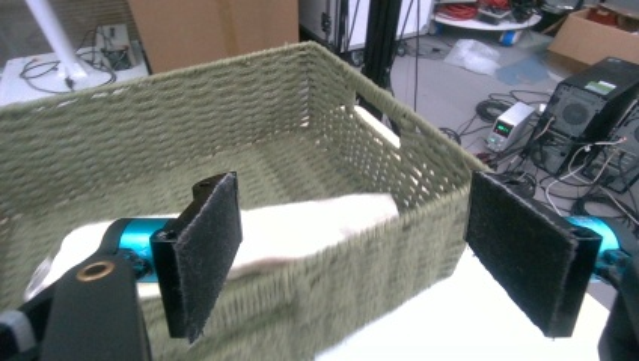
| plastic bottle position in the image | No plastic bottle in this image |
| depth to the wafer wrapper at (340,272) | Can't see any wafer wrapper |
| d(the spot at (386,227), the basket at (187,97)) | 10 inches |
